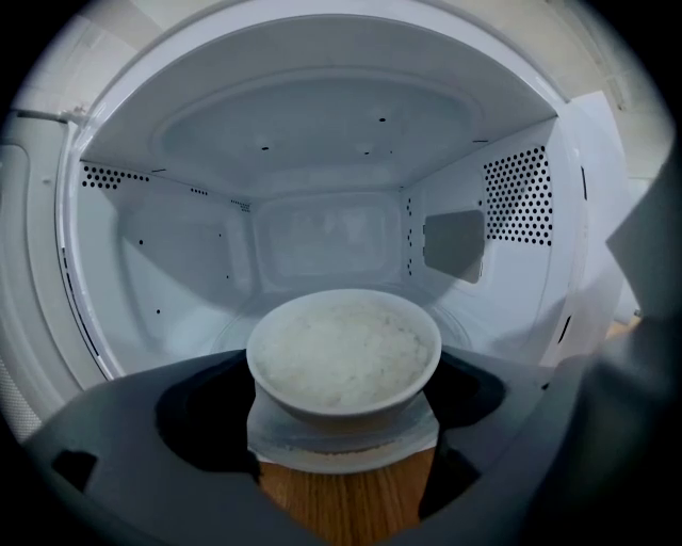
Q: Measured from the camera, is the cavity floor at (203, 332) farther than the surface at (236, 188)? True or false?
A: false
Q: how far is the surface at (487, 231) from the surface at (321, 250) in real life
A: about 247 millimetres
